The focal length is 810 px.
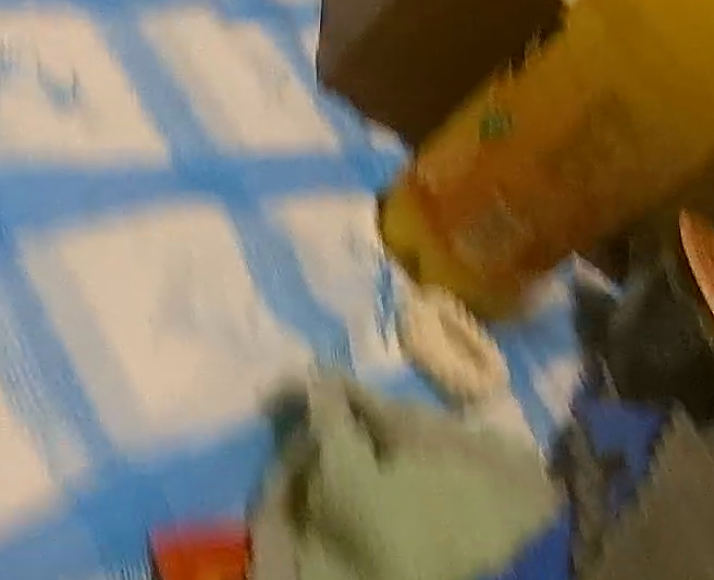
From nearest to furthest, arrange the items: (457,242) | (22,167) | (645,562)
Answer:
(22,167), (645,562), (457,242)

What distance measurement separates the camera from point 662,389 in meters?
0.398

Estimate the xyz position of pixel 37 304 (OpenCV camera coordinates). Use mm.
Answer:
(-97, 2, 235)

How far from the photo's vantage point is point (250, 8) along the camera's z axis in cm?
42.9

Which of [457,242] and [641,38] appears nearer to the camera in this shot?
[641,38]

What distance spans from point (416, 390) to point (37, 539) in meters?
0.175

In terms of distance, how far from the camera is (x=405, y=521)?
240mm

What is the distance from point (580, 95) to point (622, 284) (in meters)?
0.235

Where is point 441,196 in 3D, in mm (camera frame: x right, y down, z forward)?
(38, -42, 359)

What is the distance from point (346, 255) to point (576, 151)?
107mm

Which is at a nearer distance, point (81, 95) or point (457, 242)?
point (81, 95)

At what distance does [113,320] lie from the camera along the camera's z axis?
25.0 cm

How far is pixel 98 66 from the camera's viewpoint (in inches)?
12.59

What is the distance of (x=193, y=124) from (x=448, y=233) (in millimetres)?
120

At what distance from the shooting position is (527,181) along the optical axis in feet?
1.092

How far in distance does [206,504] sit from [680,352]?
0.258m

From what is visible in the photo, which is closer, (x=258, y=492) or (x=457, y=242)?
(x=258, y=492)

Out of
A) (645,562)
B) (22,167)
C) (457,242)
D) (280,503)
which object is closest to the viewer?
(280,503)

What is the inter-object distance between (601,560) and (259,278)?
16.7 centimetres

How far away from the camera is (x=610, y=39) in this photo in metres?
0.298

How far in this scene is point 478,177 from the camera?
34.5cm

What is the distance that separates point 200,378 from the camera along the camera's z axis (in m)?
0.260

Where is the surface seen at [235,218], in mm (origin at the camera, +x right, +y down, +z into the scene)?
(-47, -29, 318)
